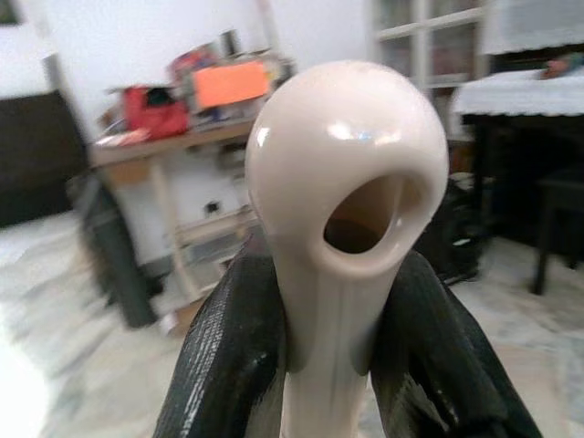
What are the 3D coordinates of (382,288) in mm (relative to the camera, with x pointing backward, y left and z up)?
(-63, -15, -12)

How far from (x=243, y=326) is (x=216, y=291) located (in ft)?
0.039

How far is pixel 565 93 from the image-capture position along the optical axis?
105.0 centimetres

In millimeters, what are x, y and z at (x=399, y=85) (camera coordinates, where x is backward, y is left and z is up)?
(-61, -17, 22)

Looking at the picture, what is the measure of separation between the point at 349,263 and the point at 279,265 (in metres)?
0.011

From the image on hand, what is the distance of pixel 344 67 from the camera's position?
2.42 inches

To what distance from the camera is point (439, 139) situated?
0.060 m

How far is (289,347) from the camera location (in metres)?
0.074

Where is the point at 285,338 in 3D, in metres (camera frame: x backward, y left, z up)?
(-0.066, 0.002, -0.021)

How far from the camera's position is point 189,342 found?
2.48 inches

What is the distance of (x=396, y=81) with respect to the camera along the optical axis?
6.1cm

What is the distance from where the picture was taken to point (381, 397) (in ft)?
0.257

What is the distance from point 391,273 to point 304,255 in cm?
1.6

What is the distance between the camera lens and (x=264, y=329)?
0.203 ft

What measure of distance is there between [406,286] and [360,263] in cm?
1.6

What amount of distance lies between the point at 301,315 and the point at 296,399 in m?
0.035

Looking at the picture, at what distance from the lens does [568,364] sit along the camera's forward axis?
1007 millimetres
